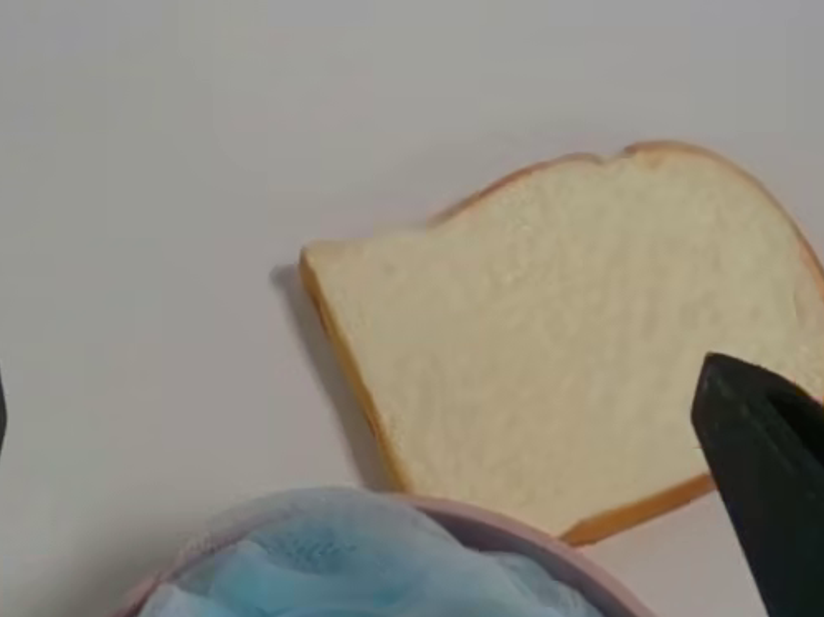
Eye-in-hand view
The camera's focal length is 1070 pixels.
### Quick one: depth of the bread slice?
Roughly 30.0 centimeters from the viewpoint.

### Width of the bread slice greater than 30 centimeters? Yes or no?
No.

